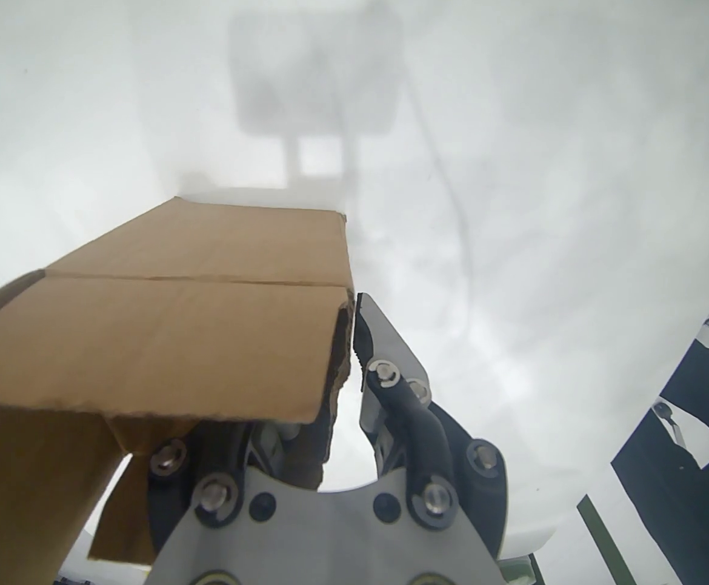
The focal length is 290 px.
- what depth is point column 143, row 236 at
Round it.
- roughly 9 centimetres
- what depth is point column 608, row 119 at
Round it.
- roughly 13 centimetres
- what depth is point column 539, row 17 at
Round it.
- roughly 11 centimetres
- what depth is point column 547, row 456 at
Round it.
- roughly 26 centimetres
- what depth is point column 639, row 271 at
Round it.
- roughly 17 centimetres
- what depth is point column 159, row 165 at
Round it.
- roughly 12 centimetres
